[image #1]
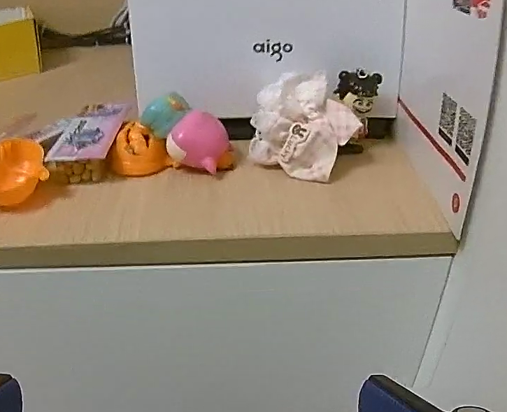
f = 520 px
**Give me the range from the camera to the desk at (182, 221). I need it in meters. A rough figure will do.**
0.30

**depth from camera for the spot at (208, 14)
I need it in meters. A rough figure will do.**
0.34

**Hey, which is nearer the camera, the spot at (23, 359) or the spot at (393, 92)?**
spot at (23, 359)

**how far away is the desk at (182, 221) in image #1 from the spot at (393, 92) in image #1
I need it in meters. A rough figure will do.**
0.19

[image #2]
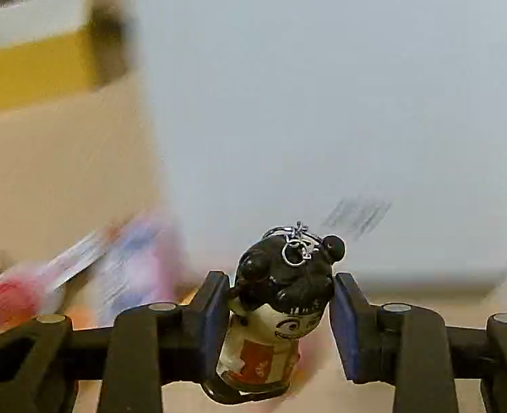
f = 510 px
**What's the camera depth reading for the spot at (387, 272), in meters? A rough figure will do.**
0.31

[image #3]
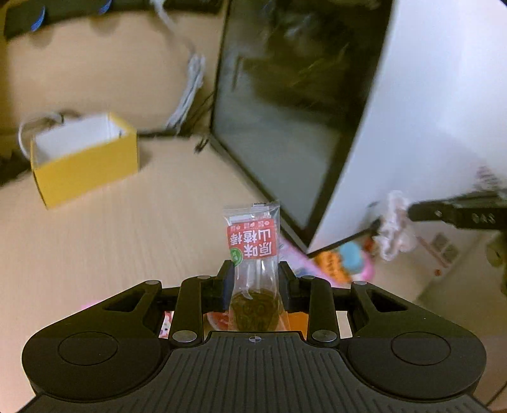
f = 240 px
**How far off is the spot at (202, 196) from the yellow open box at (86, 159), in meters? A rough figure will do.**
0.21

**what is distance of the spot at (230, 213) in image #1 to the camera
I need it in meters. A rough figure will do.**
0.31

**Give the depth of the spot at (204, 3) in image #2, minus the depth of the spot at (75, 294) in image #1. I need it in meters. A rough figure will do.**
-0.08

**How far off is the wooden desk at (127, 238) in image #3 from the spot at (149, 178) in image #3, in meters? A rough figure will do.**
0.16

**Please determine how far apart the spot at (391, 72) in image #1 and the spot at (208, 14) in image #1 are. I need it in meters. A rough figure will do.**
0.13

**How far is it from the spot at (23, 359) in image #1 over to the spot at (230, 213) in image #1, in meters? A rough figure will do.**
0.17

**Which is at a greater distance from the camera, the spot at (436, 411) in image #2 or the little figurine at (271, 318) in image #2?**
little figurine at (271, 318) in image #2

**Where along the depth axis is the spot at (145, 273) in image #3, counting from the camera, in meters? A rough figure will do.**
0.27

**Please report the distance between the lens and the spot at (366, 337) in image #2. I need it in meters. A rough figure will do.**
0.10

